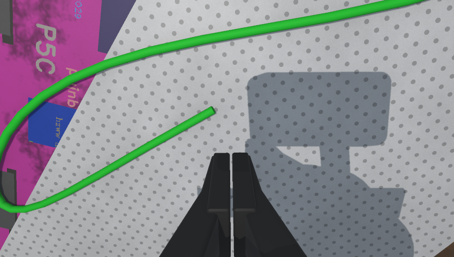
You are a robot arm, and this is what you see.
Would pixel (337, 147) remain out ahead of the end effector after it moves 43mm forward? yes
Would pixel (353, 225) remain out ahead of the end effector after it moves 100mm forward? no
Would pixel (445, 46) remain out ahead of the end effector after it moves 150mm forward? no
